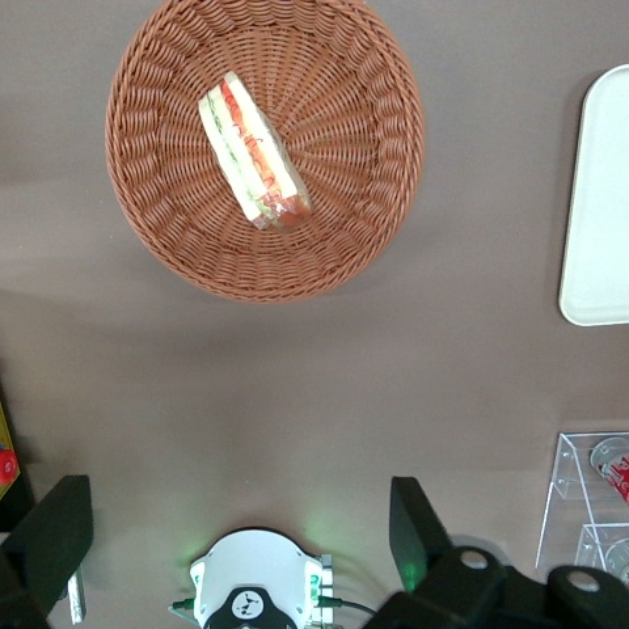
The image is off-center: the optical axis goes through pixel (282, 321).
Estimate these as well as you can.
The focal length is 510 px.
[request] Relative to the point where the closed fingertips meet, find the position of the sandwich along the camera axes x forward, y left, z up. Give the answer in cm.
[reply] 26.1, 1.2, 19.3
